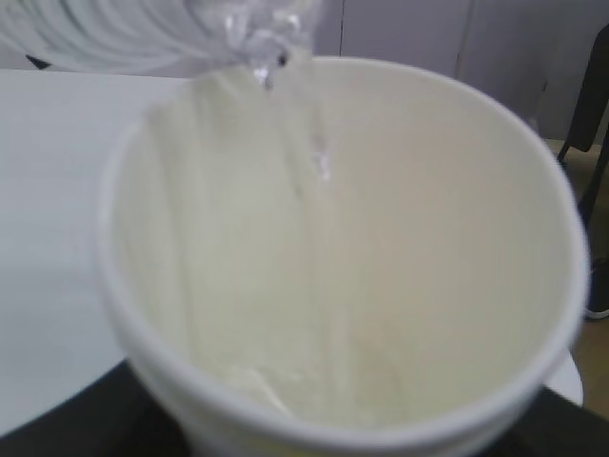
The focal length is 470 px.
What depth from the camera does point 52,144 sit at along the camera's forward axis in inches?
17.25

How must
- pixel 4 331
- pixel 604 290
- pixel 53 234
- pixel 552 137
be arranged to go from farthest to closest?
pixel 552 137, pixel 604 290, pixel 53 234, pixel 4 331

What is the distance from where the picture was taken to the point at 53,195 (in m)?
0.374

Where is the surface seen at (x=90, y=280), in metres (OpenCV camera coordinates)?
(-0.136, 0.043, 0.300)

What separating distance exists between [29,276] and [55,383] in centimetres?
9.0

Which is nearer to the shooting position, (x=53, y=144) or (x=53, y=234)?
(x=53, y=234)

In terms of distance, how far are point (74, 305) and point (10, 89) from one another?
14.54 inches

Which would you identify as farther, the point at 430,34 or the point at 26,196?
the point at 430,34

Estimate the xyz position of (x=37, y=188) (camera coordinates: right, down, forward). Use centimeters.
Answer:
(-21.6, -2.0, 38.2)

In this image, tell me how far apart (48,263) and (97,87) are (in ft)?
0.996

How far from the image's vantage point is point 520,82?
1.500m

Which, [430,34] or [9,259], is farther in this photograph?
[430,34]

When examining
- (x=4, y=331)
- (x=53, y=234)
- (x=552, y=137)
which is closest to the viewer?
(x=4, y=331)

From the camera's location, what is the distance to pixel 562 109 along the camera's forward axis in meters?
1.574

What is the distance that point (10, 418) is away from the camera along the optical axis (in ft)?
0.737

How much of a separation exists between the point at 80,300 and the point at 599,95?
1111 millimetres

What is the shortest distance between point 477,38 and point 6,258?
1.393 m

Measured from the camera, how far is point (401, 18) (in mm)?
1326

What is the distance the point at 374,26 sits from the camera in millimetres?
1337

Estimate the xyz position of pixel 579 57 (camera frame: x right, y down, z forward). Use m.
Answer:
(0.841, -0.475, 1.443)

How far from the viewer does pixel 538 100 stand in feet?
5.080

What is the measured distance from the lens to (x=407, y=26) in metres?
1.343

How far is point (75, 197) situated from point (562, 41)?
149.0 centimetres
